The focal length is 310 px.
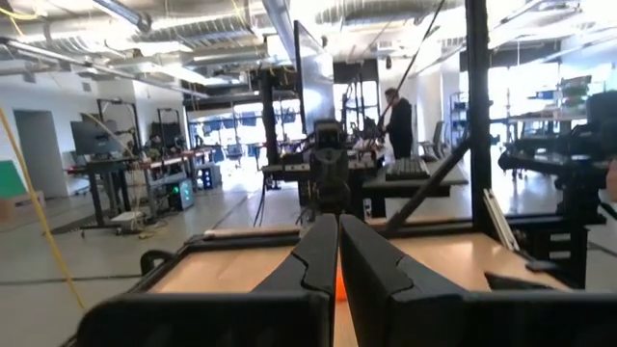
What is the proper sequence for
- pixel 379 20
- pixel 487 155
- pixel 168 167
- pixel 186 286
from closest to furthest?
1. pixel 186 286
2. pixel 487 155
3. pixel 379 20
4. pixel 168 167

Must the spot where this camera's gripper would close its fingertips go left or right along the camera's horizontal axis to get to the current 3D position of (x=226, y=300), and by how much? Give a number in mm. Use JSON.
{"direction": "left", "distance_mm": 20}

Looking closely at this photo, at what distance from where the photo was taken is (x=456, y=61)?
4.551 m

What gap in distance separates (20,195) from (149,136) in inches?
83.77

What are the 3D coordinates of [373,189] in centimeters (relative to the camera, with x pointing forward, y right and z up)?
(110.8, 22.1, -4.4)

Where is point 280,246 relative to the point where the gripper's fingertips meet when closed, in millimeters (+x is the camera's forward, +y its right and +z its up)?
(632, -84, -145)

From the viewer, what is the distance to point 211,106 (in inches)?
194.95

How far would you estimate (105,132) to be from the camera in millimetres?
3671

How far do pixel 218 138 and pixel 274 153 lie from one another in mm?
3837

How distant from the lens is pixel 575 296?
0.117 feet

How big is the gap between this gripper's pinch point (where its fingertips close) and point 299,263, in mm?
42

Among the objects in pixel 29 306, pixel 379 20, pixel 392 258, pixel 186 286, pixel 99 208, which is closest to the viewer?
pixel 392 258

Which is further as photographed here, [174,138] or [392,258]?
[174,138]

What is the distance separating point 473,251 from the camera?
62.6cm

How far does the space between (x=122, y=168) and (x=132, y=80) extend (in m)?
1.867

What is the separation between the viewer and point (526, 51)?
14.737 ft

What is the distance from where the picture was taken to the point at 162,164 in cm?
403.0

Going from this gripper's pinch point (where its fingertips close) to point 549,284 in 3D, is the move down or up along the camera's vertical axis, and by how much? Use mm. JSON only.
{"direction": "down", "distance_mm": 148}

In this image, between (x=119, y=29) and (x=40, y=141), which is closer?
(x=119, y=29)

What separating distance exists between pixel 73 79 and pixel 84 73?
179 mm

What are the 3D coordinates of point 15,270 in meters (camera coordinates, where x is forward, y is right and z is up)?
(2.702, -2.576, -0.815)

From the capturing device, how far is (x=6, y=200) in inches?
174.60

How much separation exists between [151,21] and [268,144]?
3.436 m

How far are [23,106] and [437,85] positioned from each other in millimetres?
5958

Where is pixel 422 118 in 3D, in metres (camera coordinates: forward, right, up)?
(4.661, 1.670, 0.881)

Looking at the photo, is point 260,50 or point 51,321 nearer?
point 51,321

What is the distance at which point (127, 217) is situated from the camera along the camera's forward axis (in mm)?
3608
